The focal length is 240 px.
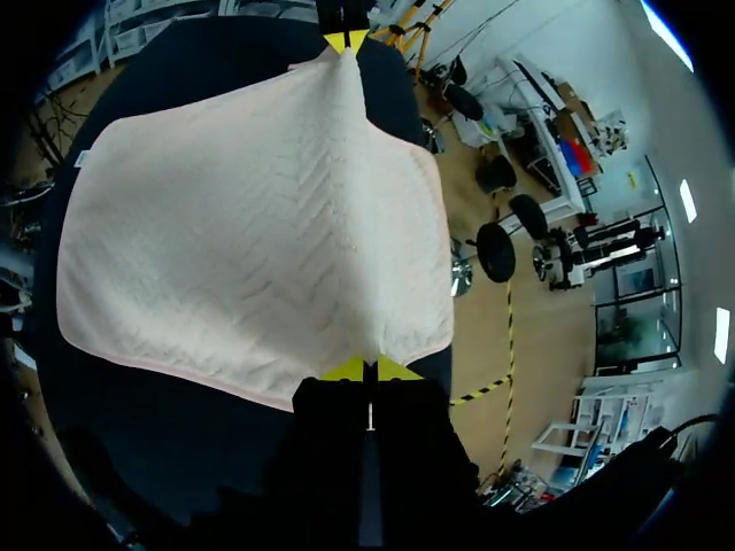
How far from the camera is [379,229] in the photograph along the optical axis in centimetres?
32.0

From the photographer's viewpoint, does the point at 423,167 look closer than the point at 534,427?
Yes

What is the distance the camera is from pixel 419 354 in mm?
316

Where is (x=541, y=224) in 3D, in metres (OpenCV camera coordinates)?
(0.843, -0.245, 0.984)

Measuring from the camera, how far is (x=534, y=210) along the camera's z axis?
96.2cm

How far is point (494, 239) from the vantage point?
1.090m

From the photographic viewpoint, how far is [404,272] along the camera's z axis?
0.327 metres

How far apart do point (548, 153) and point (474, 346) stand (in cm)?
140.2

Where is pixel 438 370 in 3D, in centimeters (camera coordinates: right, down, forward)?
(9.7, 14.5, 33.2)

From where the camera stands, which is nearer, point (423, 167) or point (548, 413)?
point (423, 167)

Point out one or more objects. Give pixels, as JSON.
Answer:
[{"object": "towel", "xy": [254, 230]}]

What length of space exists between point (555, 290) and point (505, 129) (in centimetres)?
181.7

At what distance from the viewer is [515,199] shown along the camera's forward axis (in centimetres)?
98.3

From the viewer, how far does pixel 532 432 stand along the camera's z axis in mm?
1615

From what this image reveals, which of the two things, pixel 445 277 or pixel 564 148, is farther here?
pixel 564 148

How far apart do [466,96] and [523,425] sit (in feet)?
8.655

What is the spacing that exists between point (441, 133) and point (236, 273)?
1.931 metres

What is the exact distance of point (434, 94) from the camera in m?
1.736
